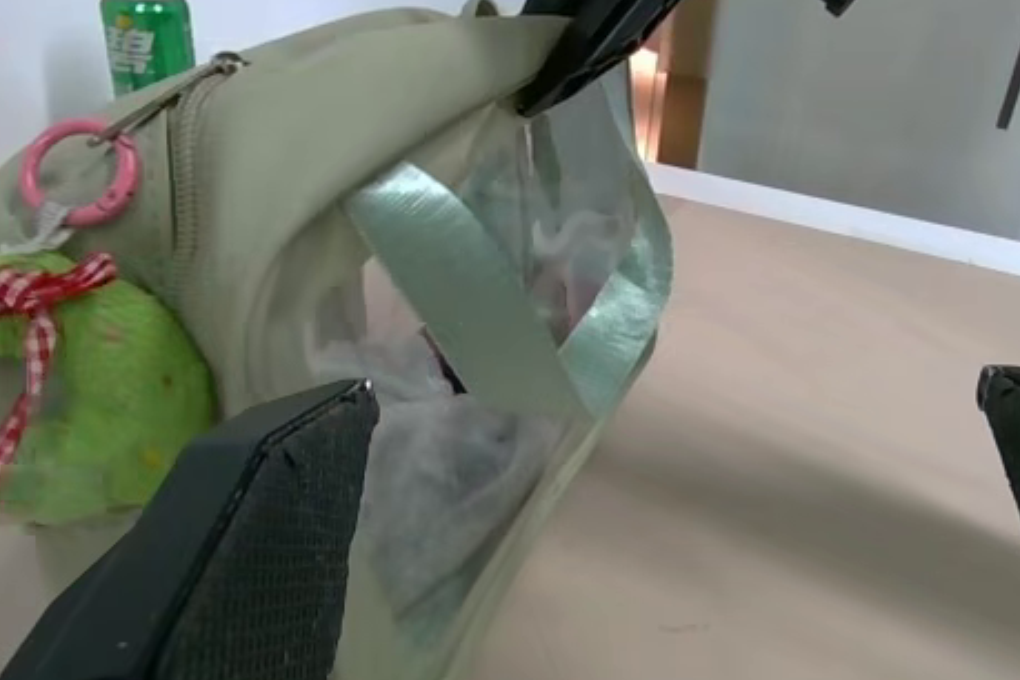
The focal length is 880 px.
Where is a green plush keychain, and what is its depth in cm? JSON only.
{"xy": [87, 456], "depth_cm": 16.1}
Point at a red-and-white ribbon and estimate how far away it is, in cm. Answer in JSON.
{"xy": [14, 292], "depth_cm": 15.9}
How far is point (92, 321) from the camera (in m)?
0.166
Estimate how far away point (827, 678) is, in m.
0.308
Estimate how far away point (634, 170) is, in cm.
34.2
